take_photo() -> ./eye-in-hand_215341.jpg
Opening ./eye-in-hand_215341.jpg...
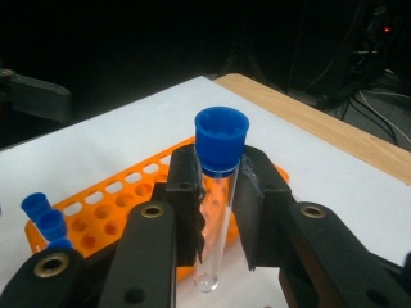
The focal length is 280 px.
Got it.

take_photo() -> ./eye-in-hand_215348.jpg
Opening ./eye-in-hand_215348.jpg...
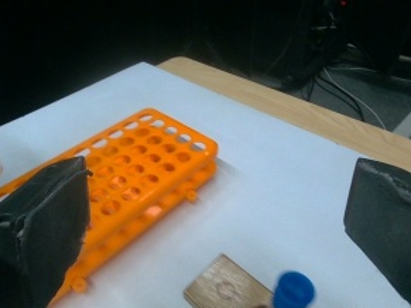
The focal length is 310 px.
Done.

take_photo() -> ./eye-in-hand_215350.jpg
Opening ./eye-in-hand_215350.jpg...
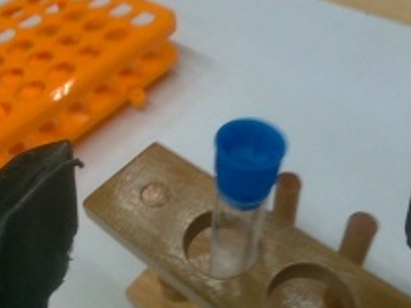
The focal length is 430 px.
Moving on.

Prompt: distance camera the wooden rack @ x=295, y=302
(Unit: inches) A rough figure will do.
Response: approximately 5in

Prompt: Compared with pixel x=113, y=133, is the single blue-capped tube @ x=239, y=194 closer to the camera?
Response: yes

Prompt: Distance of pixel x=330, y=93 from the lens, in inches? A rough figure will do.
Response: approximately 11in

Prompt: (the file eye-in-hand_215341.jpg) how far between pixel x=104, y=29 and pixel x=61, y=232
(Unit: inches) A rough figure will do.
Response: approximately 40in

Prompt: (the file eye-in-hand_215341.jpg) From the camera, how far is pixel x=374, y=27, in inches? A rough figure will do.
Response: approximately 67in

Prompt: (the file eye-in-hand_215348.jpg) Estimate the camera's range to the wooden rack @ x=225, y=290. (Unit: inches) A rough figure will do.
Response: approximately 7in

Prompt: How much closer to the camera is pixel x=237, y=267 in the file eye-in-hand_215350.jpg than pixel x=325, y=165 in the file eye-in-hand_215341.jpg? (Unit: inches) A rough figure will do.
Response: 10in

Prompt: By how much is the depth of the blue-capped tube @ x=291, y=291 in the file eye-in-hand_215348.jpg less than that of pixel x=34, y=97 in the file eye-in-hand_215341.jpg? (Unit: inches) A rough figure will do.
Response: 2in

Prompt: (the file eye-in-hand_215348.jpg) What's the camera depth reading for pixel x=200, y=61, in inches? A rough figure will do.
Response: approximately 64in

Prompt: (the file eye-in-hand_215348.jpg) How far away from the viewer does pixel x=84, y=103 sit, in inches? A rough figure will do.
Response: approximately 20in

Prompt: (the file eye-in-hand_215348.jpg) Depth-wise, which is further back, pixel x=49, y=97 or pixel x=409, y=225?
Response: pixel x=49, y=97

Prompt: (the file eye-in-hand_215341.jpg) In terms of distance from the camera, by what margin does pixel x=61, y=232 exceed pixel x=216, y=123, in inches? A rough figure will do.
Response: approximately 4in

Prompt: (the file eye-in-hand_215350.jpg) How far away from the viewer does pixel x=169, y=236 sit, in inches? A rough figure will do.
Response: approximately 5in

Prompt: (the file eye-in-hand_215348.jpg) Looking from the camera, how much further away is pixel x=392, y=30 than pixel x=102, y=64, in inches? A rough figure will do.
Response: approximately 8in

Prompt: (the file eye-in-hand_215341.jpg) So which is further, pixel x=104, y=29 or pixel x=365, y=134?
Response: pixel x=104, y=29

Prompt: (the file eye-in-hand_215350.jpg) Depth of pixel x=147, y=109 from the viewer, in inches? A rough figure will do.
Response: approximately 12in

